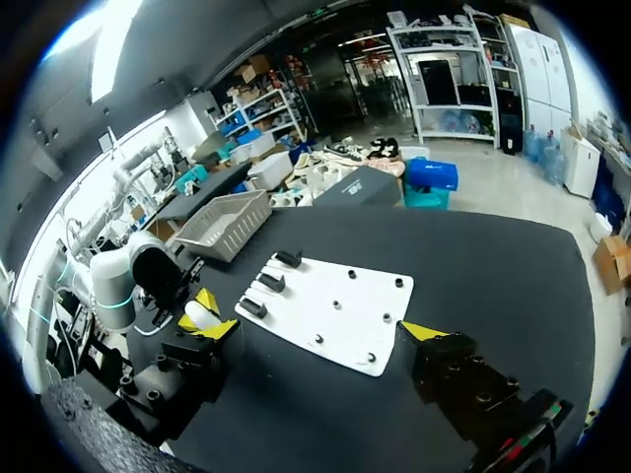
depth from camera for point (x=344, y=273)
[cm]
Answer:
Roughly 35.1 cm from the viewpoint.
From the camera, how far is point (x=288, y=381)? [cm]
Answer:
Maybe 25.2 cm.
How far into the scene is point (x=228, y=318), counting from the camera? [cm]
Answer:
37.8 cm, roughly.
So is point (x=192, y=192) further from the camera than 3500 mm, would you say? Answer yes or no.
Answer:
No
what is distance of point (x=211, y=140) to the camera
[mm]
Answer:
Roughly 3408 mm from the viewpoint.
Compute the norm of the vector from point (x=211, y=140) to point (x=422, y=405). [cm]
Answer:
I get 463.3 cm.
